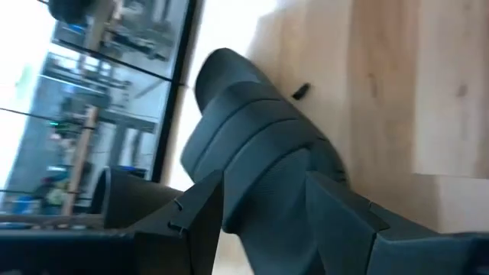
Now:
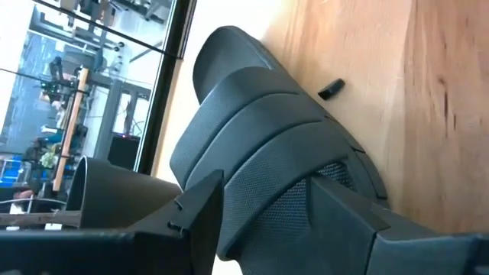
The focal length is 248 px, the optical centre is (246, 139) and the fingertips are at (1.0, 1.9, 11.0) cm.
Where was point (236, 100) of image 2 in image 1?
[230, 107]
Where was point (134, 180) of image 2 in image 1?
[148, 187]
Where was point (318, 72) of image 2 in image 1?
[292, 80]
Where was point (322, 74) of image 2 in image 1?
[294, 81]
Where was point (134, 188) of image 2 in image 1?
[148, 193]
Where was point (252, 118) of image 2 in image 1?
[243, 119]
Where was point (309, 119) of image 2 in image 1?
[284, 118]
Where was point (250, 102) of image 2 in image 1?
[241, 108]
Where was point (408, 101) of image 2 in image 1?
[351, 94]
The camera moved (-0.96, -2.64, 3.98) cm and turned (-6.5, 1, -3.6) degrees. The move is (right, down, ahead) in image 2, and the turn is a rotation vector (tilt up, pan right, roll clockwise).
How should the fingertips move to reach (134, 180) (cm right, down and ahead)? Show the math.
In image 1: (148, 187)
Lens distortion: small
Without the rotation = (148, 187) rotated by (6.5, -1, 3.6) degrees = (142, 152)
Shift in y = 152 − 180 = -28 px
Pixels from centre = 152 − 139 = 13 px
Depth = (focal length × move down − pixels from centre × move ahead) / shift = (248 × (-2.64) − 13 × 3.98) / (-28) = (-654.72 − 51.74) / (-28) = -706.46 / (-28) = 25.2 cm
Right of the camera = (x − centre x) × depth / focal length = (134 − 246) × 25.2 / 248 = -11.4 cm
Down from the camera = (y − centre y) × depth / focal length = (180 − 139) × 25.2 / 248 = 4.2 cm
From the fingertips = (right, down, depth) − fingertips = (-11.4, 4.2, 25.2) − (1.0, 1.9, 11.0) = (-12.4, 2.3, 14.2) cm
Is that point where the fingertips would close? no
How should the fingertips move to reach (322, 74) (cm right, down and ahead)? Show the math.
In image 1: (294, 81)
Lens distortion: small
Without the rotation = (294, 81) rotated by (6.5, -1, 3.6) degrees = (296, 54)
Shift in x = 296 − 322 = -26 px
Pixels from centre = 296 − 246 = 50 px
Depth = (focal length × move right − pixels from centre × move ahead) / shift = (248 × (-0.96) − 50 × 3.98) / (-26) = (-238.08 − 199) / (-26) = -437.08 / (-26) = 16.8 cm
Right of the camera = (x − centre x) × depth / focal length = (322 − 246) × 16.8 / 248 = 5.1 cm
Down from the camera = (y − centre y) × depth / focal length = (74 − 139) × 16.8 / 248 = -4.4 cm
From the fingertips = (right, down, depth) − fingertips = (5.1, -4.4, 16.8) − (1.0, 1.9, 11.0) = (4.1, -6.3, 5.8) cm
Is that point where the fingertips would close? no
